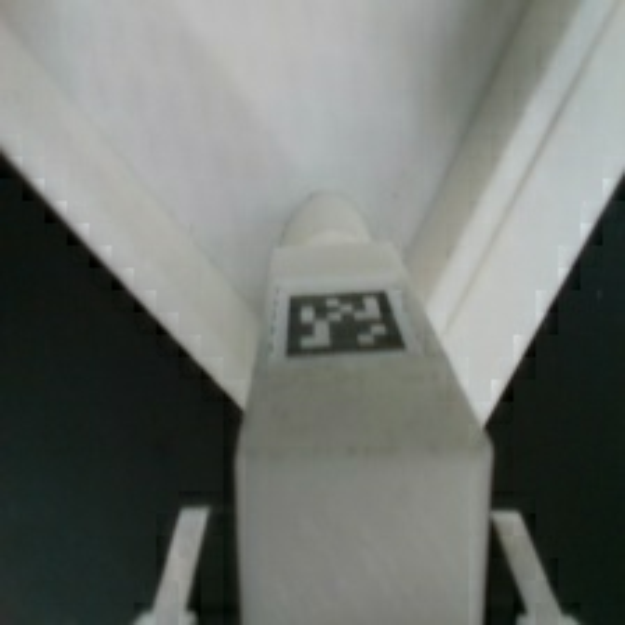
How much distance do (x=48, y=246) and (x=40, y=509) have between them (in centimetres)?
5.7

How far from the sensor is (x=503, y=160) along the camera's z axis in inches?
4.51

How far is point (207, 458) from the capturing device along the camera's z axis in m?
0.159

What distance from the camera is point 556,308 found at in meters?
0.155

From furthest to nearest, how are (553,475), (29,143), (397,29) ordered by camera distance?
(553,475) → (397,29) → (29,143)

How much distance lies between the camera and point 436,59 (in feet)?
0.438

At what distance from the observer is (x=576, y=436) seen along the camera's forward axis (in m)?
0.166

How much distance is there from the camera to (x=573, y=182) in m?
0.116

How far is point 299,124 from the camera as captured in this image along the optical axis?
0.444 feet

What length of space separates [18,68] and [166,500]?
0.091 meters

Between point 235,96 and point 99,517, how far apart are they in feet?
0.331

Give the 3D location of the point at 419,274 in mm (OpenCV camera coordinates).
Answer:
(31, -6, 133)

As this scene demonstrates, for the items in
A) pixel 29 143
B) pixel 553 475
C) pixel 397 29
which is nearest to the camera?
pixel 29 143

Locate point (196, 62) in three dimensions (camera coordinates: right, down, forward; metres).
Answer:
(-0.035, -0.041, 0.130)

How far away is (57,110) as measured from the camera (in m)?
0.124

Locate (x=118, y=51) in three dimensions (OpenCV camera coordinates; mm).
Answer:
(-58, -42, 128)

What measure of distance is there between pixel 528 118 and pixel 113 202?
0.110 m

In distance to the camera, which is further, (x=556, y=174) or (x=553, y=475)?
(x=553, y=475)

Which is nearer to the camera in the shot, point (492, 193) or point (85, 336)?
point (492, 193)

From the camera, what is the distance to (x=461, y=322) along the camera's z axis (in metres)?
0.123

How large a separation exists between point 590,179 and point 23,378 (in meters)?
0.177

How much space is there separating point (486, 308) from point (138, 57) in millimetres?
108
